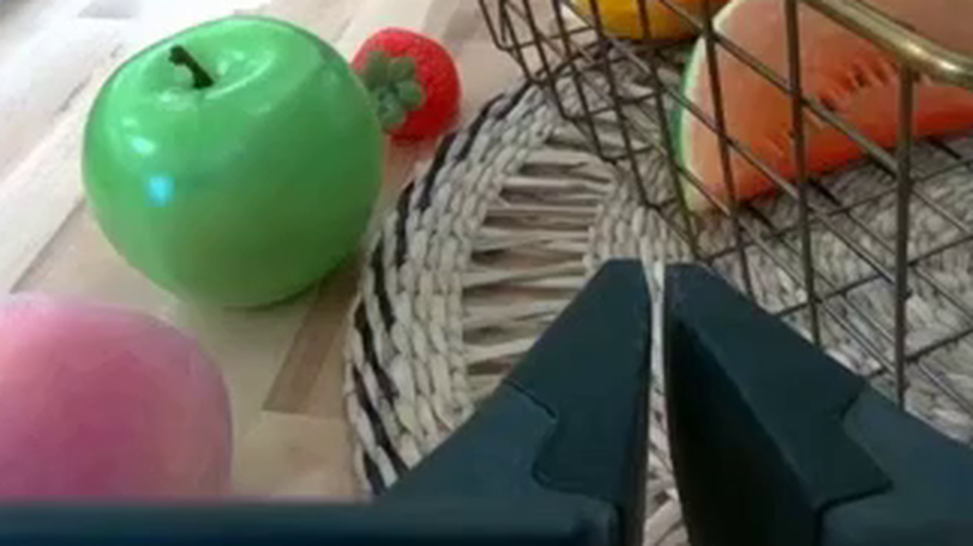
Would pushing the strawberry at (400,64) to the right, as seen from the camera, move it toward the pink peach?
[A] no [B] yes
A
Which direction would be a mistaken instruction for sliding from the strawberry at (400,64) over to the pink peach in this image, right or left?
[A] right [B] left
A
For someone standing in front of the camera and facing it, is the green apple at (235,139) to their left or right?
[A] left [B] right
B
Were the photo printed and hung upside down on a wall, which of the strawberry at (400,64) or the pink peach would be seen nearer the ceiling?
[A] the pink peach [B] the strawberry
A
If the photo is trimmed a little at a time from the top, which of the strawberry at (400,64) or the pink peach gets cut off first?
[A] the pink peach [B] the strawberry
B
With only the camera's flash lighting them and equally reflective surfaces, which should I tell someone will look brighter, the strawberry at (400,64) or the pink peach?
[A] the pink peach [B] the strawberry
A
